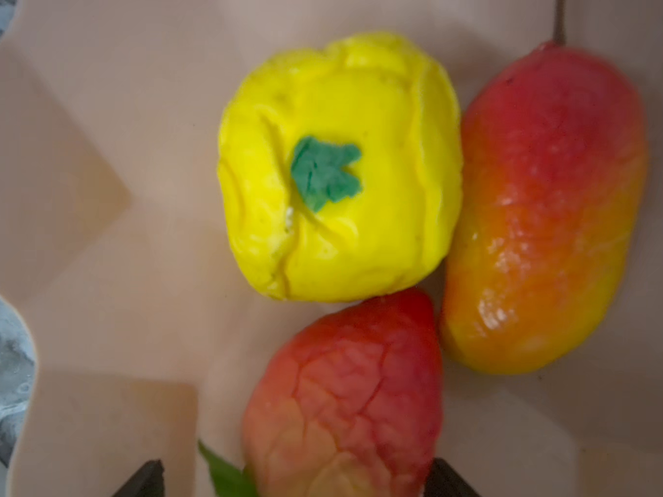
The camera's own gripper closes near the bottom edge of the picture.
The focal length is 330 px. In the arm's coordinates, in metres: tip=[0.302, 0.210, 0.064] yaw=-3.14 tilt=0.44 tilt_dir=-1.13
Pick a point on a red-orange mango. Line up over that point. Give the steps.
Red-orange mango: at (543, 202)
Where the gripper would land: (291, 476)
Offset right in the image ≈ 0.058 m
Offset up in the image ≈ 0.070 m
Image right, in the arm's axes = (cos(yaw), sin(yaw)) = (cos(-3.14), sin(-3.14)) = (-1.000, -0.002)
Image up, in the arm's axes = (-sin(yaw), cos(yaw)) = (0.002, -1.000)
Move = offset right × image right + offset up × image up = 0.058 × (-1.000, -0.002) + 0.070 × (0.002, -1.000) = (-0.058, -0.070) m
Goal = tip + move = (0.302, 0.210) + (-0.058, -0.070) = (0.244, 0.140) m
Length of the move = √((-0.058)² + (-0.070)²) = 0.091 m
Already lined up (within 0.02 m)? 0.091 ≥ 0.02, so no
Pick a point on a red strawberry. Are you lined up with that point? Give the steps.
Red strawberry: at (346, 422)
Where the gripper would land: (291, 476)
Offset right in the image ≈ 0.016 m
Offset up in the image ≈ 0.023 m
Image right, in the arm's axes = (cos(yaw), sin(yaw)) = (cos(-3.14), sin(-3.14)) = (-1.000, -0.002)
Image up, in the arm's axes = (-sin(yaw), cos(yaw)) = (0.002, -1.000)
Move = offset right × image right + offset up × image up = 0.016 × (-1.000, -0.002) + 0.023 × (0.002, -1.000) = (-0.016, -0.023) m
Goal = tip + move = (0.302, 0.210) + (-0.016, -0.023) = (0.286, 0.187) m
Length of the move = √((-0.016)² + (-0.023)²) = 0.028 m
Lined up (within 0.02 m)? 0.028 ≥ 0.02, so no
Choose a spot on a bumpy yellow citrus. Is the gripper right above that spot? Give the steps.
Bumpy yellow citrus: at (336, 168)
Where the gripper would land: (291, 476)
Offset right in the image ≈ 0.013 m
Offset up in the image ≈ 0.074 m
Image right, in the arm's axes = (cos(yaw), sin(yaw)) = (cos(-3.14), sin(-3.14)) = (-1.000, -0.002)
Image up, in the arm's axes = (-sin(yaw), cos(yaw)) = (0.002, -1.000)
Move = offset right × image right + offset up × image up = 0.013 × (-1.000, -0.002) + 0.074 × (0.002, -1.000) = (-0.013, -0.074) m
Goal = tip + move = (0.302, 0.210) + (-0.013, -0.074) = (0.289, 0.136) m
Length of the move = √((-0.013)² + (-0.074)²) = 0.075 m
Lined up (within 0.02 m)? 0.075 ≥ 0.02, so no
